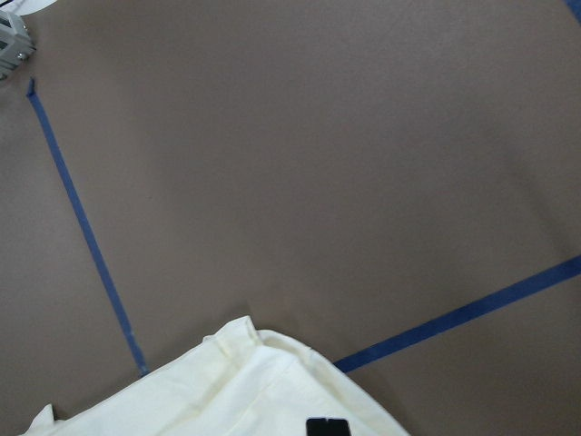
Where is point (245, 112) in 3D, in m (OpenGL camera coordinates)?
(-0.036, 0.081, -0.326)

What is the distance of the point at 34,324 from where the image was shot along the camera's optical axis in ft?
1.30

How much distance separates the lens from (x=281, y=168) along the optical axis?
1.033 feet

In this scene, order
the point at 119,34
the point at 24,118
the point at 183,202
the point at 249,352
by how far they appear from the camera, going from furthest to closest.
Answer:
1. the point at 24,118
2. the point at 119,34
3. the point at 183,202
4. the point at 249,352

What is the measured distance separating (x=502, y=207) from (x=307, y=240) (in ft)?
0.43

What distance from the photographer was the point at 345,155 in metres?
0.30

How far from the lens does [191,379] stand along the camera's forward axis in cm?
33.2

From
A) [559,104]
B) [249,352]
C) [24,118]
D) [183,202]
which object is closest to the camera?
[559,104]

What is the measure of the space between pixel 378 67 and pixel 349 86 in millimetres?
23

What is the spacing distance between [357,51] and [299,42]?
0.04m

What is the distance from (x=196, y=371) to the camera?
12.99 inches

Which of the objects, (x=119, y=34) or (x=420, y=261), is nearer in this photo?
(x=420, y=261)

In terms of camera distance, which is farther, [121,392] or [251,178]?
[121,392]

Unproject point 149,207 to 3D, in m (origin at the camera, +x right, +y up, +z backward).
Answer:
(-0.120, 0.008, -0.355)

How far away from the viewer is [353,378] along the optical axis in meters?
0.29

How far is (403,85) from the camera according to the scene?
285mm

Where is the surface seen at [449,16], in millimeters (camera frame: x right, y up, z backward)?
(104, 132, -276)

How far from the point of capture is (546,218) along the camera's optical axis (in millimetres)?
254

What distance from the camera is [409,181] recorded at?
283mm

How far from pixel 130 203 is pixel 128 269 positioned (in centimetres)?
5.7

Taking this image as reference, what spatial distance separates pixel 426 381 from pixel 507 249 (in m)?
0.10

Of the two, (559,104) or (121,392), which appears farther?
(121,392)

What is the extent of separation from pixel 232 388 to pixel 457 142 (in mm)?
238
